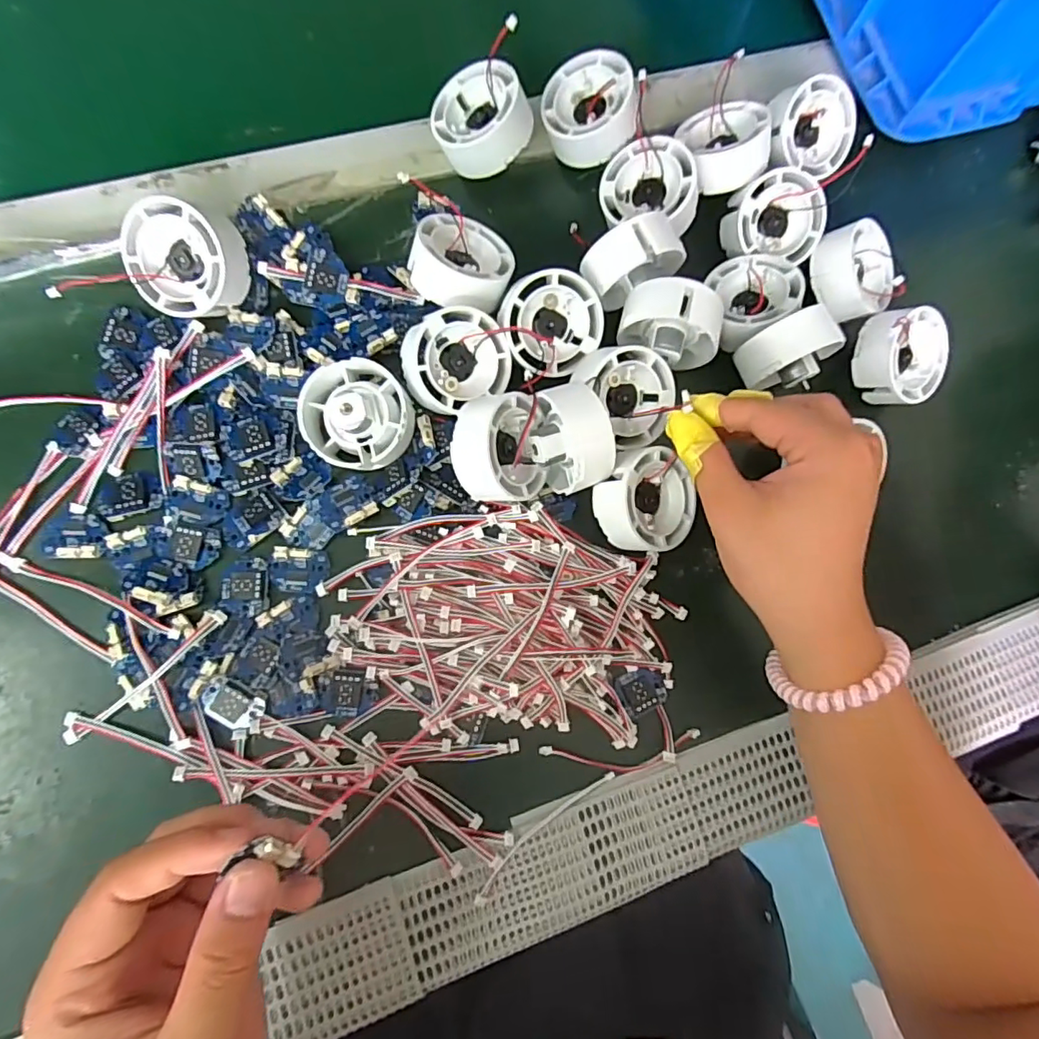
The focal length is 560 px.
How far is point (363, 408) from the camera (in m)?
0.270
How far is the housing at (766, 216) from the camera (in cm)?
32.6
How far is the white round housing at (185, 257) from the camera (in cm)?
28.5
